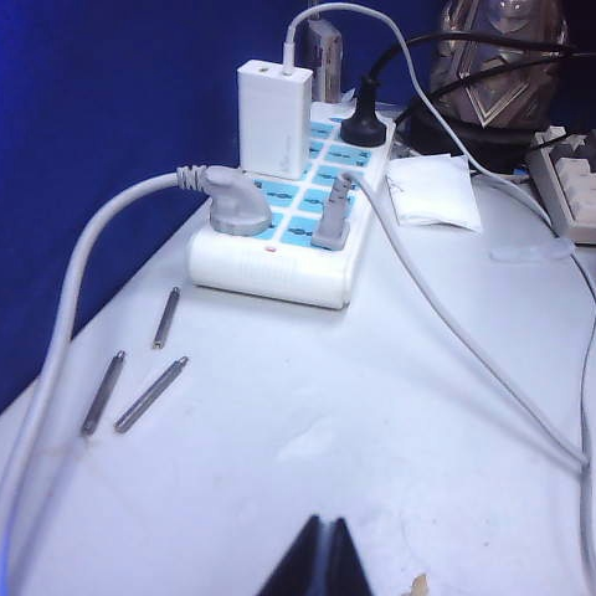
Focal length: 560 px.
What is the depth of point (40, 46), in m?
0.236
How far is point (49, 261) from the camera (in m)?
0.270
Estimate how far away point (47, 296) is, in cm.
27.4
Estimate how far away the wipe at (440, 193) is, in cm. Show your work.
True size ≈ 7.1 cm
Endpoints: (391, 193), (473, 193)
Size in pixels = 473 − 391 = 82 px
Depth = focal length × true size ÷ size in pixels = 560 × 7.1 ÷ 82 = 48.5 cm
